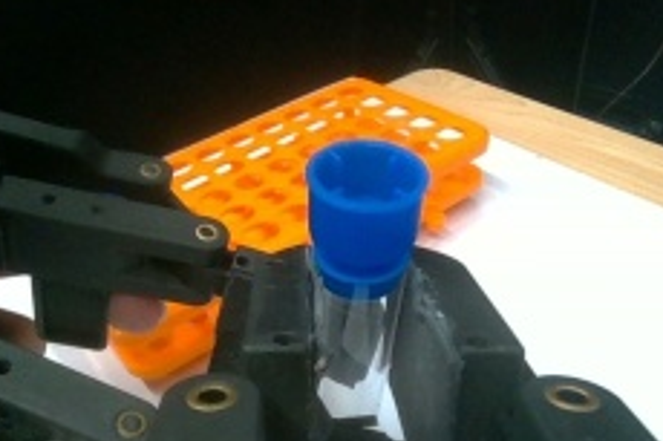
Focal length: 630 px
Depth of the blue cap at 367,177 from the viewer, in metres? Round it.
about 0.07m
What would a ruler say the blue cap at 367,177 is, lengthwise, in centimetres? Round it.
about 2cm
